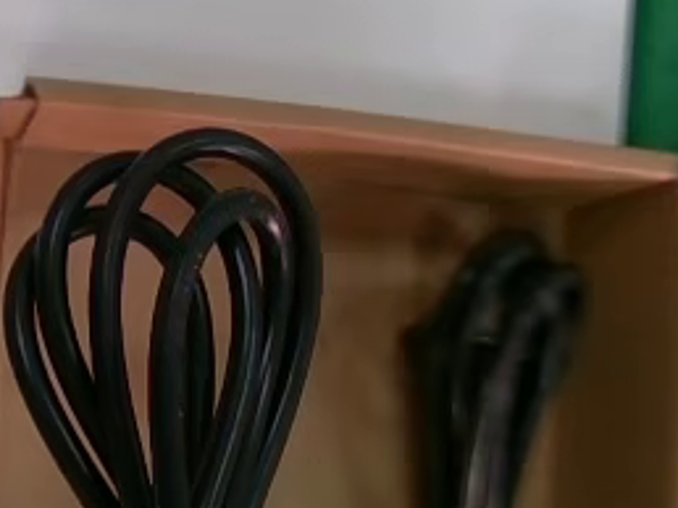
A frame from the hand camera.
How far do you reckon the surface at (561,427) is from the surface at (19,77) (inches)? 7.4 inches
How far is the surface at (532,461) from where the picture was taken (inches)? 12.5 inches
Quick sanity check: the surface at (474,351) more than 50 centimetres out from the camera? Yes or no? no
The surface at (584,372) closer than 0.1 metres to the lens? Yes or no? no
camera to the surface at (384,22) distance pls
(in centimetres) 32.3 centimetres
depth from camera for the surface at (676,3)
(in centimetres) 35.6 centimetres
